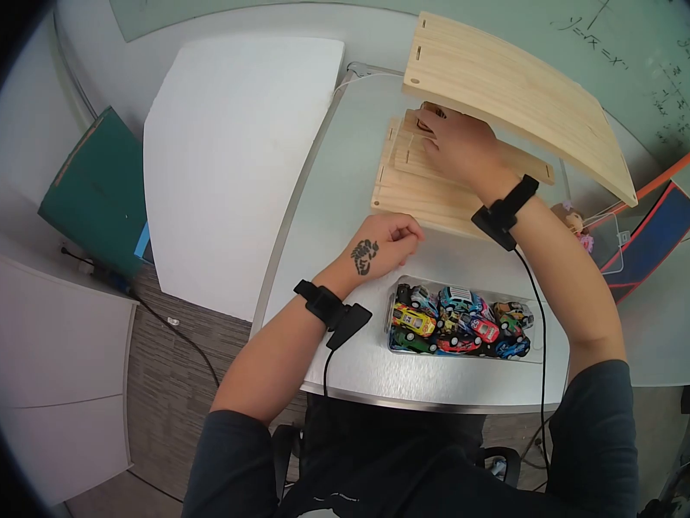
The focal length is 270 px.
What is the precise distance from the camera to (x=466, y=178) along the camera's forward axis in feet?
0.93

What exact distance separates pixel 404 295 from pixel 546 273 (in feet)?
0.62

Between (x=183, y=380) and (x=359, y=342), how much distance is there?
993 millimetres

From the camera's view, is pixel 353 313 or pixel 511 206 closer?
pixel 511 206

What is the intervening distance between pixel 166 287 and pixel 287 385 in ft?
3.20

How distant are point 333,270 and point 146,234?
942 millimetres

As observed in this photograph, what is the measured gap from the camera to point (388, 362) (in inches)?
14.09

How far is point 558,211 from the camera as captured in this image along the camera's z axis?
37.1 cm

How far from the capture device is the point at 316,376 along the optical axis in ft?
1.14

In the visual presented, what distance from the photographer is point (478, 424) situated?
0.47 metres

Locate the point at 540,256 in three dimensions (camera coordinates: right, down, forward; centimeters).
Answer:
(22.0, -0.3, 24.1)

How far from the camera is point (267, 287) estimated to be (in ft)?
1.24

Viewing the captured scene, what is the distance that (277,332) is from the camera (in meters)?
0.30

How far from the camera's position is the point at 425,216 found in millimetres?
406

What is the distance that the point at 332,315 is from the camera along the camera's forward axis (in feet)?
1.08

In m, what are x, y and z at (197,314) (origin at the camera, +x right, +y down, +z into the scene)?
(-0.629, 0.229, 0.980)

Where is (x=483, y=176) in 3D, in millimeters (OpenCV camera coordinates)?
(157, -96, 264)

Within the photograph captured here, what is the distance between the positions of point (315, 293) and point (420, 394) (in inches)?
8.54

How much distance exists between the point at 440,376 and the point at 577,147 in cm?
36.0
